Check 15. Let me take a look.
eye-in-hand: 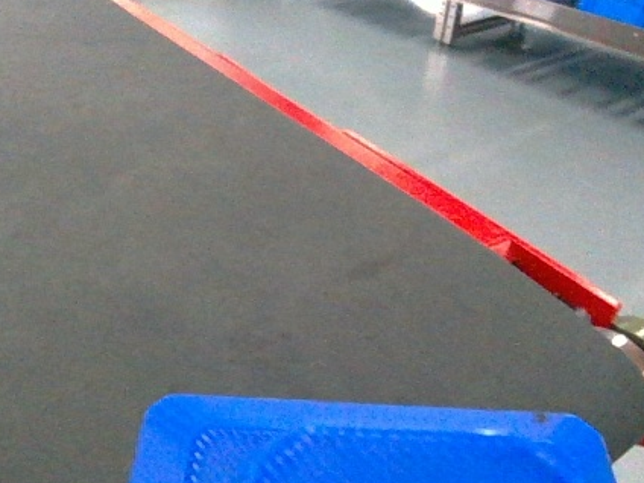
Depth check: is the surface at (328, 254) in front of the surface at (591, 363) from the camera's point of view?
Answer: No
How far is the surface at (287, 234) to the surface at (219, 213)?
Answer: 6.7 centimeters
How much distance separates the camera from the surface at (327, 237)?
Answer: About 51.1 centimeters from the camera.
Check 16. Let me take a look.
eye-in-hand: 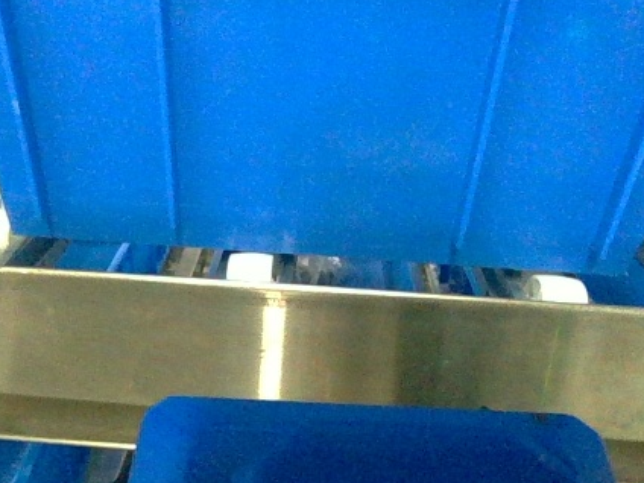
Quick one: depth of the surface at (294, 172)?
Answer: The depth is 29.3 centimeters.
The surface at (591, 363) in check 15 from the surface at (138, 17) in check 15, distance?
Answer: Approximately 81.9 centimeters.
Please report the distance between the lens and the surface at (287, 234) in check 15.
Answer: The camera is 51.0 centimeters from the surface at (287, 234) in check 15.
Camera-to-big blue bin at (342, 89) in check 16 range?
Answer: About 27.4 centimeters from the camera.
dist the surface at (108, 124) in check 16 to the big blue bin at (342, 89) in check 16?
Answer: Roughly 10.8 centimeters in a straight line.
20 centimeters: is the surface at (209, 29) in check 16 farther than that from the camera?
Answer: Yes
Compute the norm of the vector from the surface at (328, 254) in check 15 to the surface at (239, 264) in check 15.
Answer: I get 7.2 centimeters.
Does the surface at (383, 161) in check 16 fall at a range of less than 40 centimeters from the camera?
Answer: Yes
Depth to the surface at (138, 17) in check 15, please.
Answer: Around 94.8 centimeters.
